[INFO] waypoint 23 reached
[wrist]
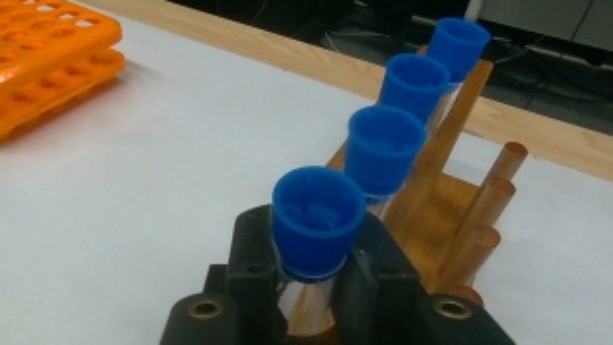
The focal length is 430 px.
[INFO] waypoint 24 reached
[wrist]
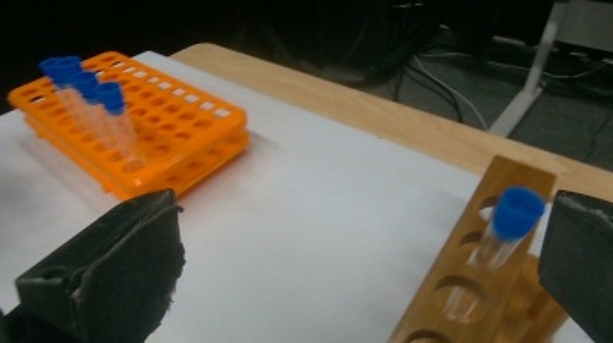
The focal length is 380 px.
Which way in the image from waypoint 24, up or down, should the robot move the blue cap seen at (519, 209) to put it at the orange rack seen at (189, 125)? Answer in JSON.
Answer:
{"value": "up"}
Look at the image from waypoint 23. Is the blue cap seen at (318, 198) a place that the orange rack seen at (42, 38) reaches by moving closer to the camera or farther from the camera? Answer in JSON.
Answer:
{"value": "closer"}
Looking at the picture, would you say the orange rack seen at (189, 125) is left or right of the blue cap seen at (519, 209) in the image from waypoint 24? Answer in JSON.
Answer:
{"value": "left"}
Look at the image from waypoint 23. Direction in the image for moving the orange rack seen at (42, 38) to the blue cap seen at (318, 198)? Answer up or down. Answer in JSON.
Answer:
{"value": "down"}
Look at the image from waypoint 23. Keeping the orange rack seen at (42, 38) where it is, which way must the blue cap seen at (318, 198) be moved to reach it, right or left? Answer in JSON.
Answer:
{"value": "left"}
